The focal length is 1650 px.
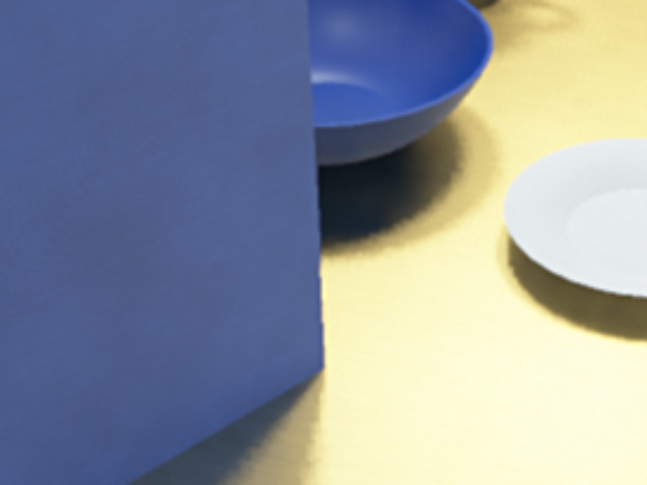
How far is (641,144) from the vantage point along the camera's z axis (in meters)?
0.848

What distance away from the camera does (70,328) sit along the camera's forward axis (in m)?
0.617

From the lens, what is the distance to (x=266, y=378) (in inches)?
27.71

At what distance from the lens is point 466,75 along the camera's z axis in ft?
2.908

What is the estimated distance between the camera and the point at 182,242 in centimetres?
63.8

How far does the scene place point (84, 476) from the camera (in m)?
0.654

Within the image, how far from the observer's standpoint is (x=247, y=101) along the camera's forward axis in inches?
24.83
